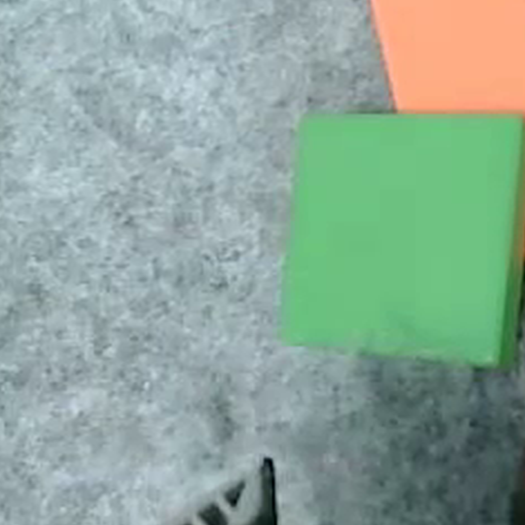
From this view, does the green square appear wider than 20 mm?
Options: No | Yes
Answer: Yes
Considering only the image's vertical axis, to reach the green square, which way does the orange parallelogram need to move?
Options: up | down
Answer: down
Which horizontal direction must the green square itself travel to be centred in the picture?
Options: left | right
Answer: left
